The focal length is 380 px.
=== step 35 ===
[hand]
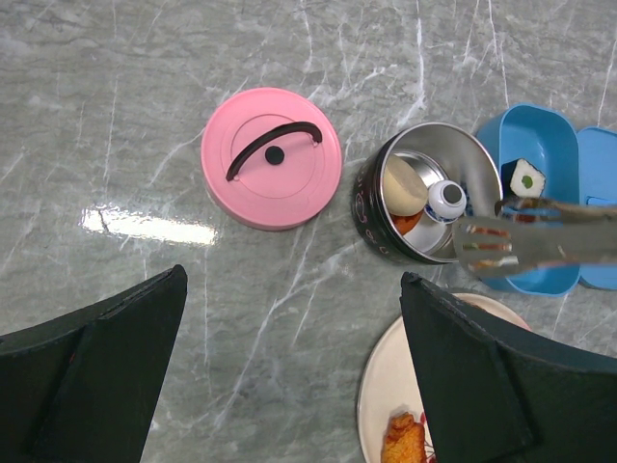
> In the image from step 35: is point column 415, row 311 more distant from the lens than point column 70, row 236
No
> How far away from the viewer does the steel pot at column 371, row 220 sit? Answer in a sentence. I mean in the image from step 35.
The steel pot at column 371, row 220 is at a depth of 12.3in.
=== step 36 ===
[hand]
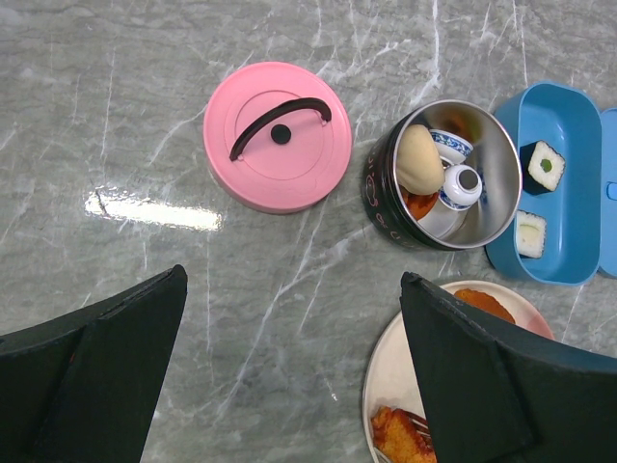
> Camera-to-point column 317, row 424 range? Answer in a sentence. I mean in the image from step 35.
The camera is separated from point column 317, row 424 by 12.7in.
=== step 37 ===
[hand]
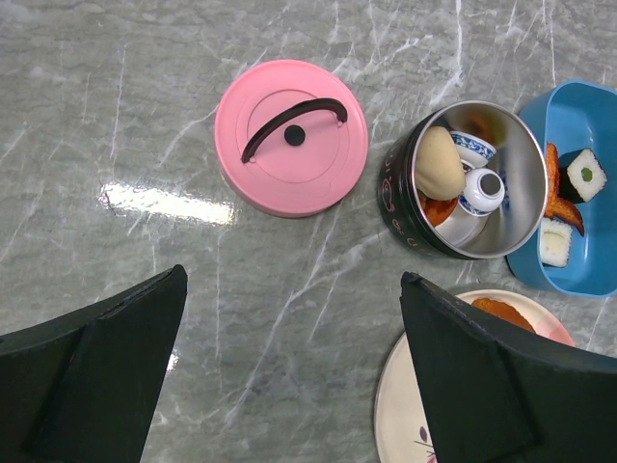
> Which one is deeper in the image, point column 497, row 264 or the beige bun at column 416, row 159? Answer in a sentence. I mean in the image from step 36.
Between the beige bun at column 416, row 159 and point column 497, row 264, the greater distance from the camera belongs to point column 497, row 264.
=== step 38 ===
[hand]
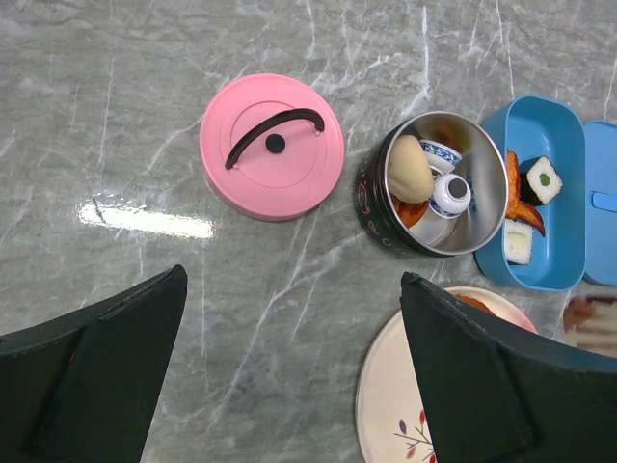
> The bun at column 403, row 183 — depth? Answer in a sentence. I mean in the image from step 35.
In camera coordinates, the bun at column 403, row 183 has a depth of 12.3in.
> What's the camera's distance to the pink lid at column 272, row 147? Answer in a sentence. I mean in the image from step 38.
The pink lid at column 272, row 147 appears at a camera distance of 12.2in.
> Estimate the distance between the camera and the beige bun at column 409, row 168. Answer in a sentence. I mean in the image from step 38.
The camera sees the beige bun at column 409, row 168 at a depth of 11.8in.
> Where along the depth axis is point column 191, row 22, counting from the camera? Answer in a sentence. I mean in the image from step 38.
As far as I can tell, point column 191, row 22 is 12.7in from the camera.
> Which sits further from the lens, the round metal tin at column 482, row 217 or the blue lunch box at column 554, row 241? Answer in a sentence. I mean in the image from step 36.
Comparing how far the blue lunch box at column 554, row 241 and the round metal tin at column 482, row 217 are from the camera, the farther is the blue lunch box.
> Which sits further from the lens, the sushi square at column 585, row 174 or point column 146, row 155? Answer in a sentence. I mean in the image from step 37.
Between point column 146, row 155 and the sushi square at column 585, row 174, the object deeper in the scene is the sushi square at column 585, row 174.
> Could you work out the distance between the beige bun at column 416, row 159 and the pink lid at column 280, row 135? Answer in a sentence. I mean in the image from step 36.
Taking depth into account, the beige bun at column 416, row 159 and the pink lid at column 280, row 135 are 4.3in apart.
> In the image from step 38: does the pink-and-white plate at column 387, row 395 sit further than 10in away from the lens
Yes
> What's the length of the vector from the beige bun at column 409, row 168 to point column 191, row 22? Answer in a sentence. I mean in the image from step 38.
The distance of the beige bun at column 409, row 168 from point column 191, row 22 is about 8.8in.
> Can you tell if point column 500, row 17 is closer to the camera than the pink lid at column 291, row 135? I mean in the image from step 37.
No
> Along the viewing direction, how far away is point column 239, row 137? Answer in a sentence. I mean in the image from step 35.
In camera coordinates, point column 239, row 137 has a depth of 12.4in.
